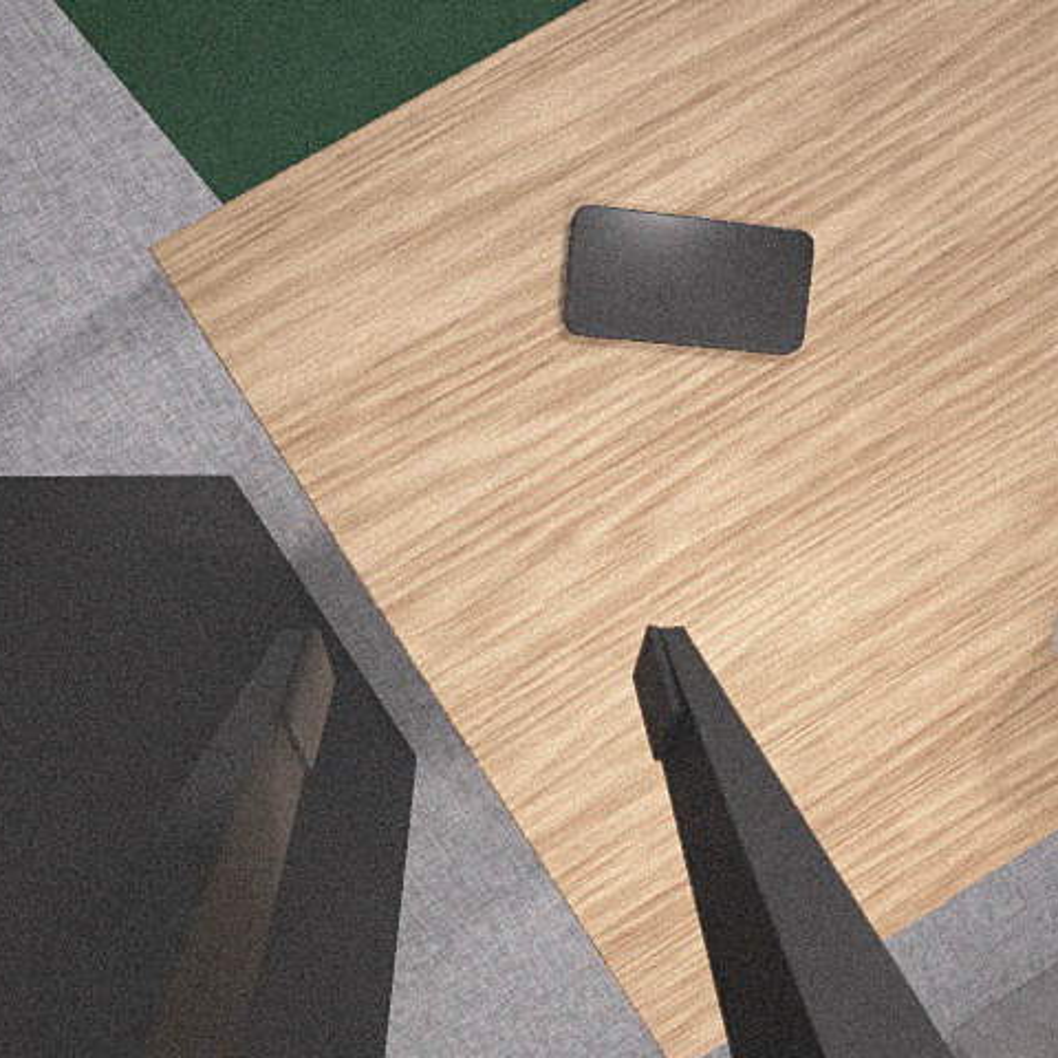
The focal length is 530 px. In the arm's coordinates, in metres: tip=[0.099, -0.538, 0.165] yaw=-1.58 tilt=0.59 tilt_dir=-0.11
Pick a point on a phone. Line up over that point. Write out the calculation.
Phone: at (686, 281)
Going straight down, the gripper lands at: (460, 538)
Error right in the picture ≈ 0.130 m
Error up in the picture ≈ 0.146 m
Picture right, in the arm's axes = (cos(yaw), sin(yaw)) = (cos(-1.58), sin(-1.58)) = (-0.009, -1.000)
Picture up, in the arm's axes = (-sin(yaw), cos(yaw)) = (1.000, -0.009)
Move = error right * picture right + error up * picture up = 0.130 * (-0.009, -1.000) + 0.146 * (1.000, -0.009) = (0.145, -0.131) m
Goal = tip + move = (0.099, -0.538) + (0.145, -0.131) = (0.244, -0.669) m
Distance to move = sqrt(0.145^2 + (-0.131)^2) = 0.195 m
Lined up before moving (within 0.02 m)? 0.195 >= 0.02, so no
